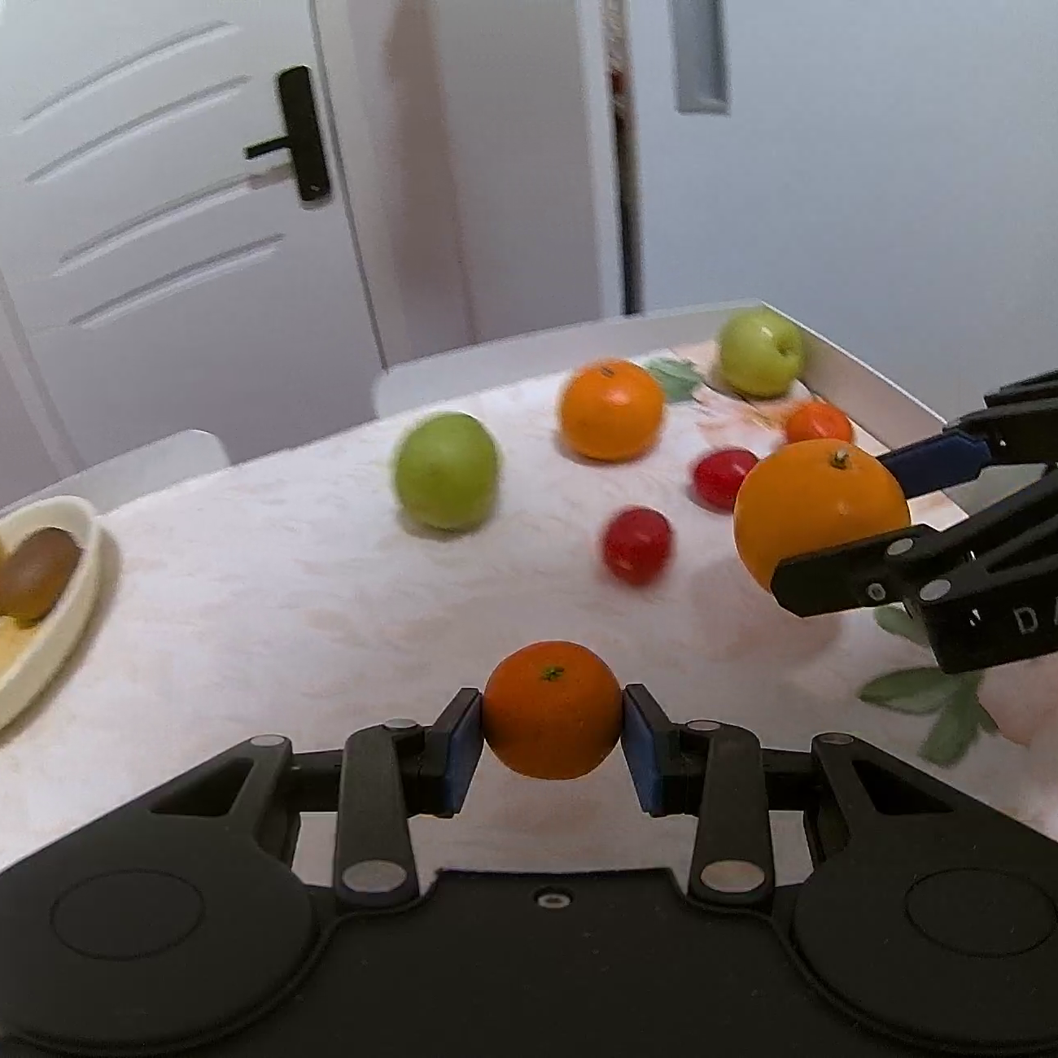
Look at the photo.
**For a two-finger grasp, how wide is the green fruit near <447, 461>? Round it.**
5 centimetres

**What's the distance between the green fruit near <447, 461> and the kiwi near <49, 548>? Round it.**
24 centimetres

**Is the small orange near <551, 703> or the green fruit near <447, 461> the nearer one?**
the small orange

